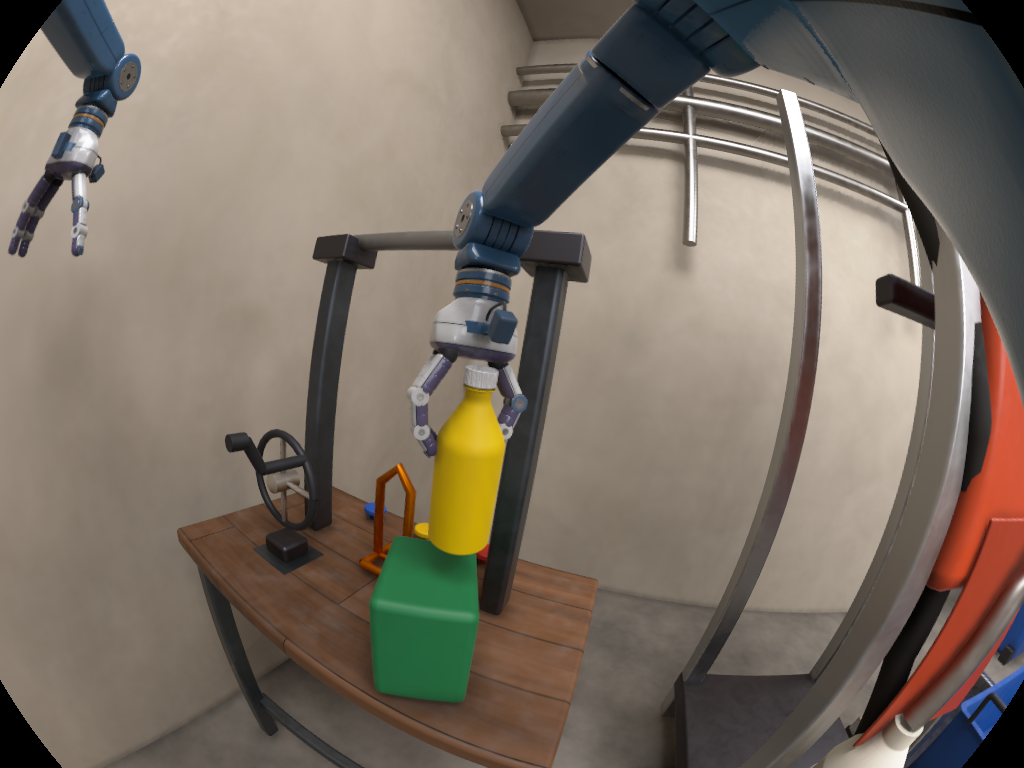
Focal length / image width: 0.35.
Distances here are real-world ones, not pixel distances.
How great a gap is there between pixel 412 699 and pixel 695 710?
103.1cm

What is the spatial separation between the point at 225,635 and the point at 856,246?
10.590 ft

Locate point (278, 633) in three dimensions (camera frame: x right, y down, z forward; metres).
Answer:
(-0.346, 0.370, 0.356)

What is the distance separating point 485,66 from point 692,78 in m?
2.09

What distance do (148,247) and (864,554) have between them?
3.47 meters

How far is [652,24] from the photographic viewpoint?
0.13 meters

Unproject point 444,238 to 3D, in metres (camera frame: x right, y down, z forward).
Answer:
(-0.114, -0.245, 0.559)

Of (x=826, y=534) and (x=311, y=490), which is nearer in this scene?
(x=311, y=490)

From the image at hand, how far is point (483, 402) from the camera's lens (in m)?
0.34

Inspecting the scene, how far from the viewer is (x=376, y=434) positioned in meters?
1.38

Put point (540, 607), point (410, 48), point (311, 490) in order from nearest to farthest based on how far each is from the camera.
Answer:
point (311, 490)
point (540, 607)
point (410, 48)

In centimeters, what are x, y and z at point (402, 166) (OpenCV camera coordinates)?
(-42.6, -84.7, 116.5)

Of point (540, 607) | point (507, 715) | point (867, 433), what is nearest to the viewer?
point (507, 715)

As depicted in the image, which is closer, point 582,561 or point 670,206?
point 670,206

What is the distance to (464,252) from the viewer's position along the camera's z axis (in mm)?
341

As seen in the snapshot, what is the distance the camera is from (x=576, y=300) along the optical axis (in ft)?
6.21

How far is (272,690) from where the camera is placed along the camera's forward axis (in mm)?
720

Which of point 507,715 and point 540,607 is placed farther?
point 540,607

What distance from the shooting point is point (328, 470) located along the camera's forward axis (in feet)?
2.26

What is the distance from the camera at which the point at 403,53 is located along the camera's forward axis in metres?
0.92

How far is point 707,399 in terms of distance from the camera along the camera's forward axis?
1686 millimetres

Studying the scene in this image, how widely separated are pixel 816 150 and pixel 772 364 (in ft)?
5.07

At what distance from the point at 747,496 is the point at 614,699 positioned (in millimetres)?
1260
